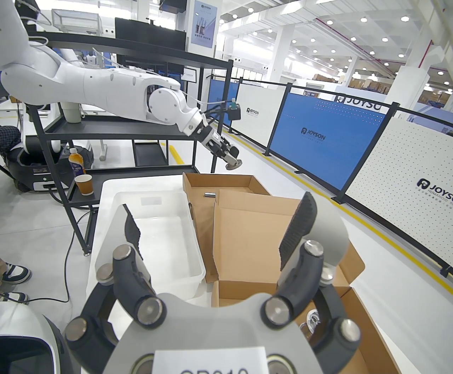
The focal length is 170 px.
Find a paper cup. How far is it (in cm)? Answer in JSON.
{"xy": [84, 181], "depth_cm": 100.6}
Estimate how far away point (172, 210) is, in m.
0.545
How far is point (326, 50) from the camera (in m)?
4.656
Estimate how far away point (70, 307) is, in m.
0.812
